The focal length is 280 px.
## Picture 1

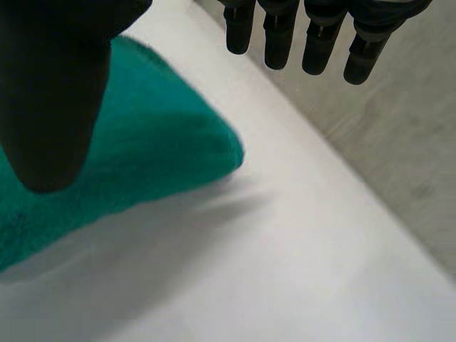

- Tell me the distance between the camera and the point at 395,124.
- Around 556mm
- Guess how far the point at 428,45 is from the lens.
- Around 509mm
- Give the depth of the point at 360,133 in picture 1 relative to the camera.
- Around 599mm
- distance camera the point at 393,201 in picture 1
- Around 565mm
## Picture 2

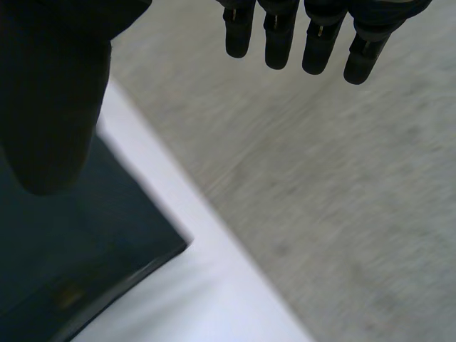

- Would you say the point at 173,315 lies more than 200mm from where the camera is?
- Yes
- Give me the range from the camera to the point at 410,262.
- Around 487mm
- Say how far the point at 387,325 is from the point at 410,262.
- Around 121mm
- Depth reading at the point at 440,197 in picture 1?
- Around 524mm
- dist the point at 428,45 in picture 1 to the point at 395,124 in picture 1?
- Around 149mm
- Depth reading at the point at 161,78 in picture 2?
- Around 748mm
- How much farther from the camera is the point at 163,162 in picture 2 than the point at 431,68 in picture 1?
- 157mm
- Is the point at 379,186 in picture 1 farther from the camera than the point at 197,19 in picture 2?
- No
